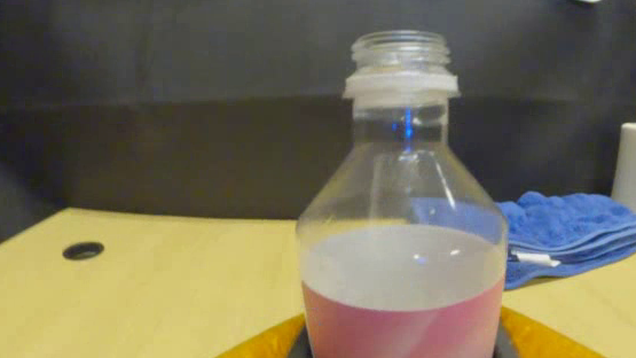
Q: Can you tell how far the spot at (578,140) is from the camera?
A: Approx. 460 millimeters
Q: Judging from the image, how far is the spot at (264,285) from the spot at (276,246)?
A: Approx. 96 millimeters
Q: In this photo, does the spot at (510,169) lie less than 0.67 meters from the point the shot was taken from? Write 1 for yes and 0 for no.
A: 1
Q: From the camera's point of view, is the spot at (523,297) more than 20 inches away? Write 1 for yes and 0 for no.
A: 0
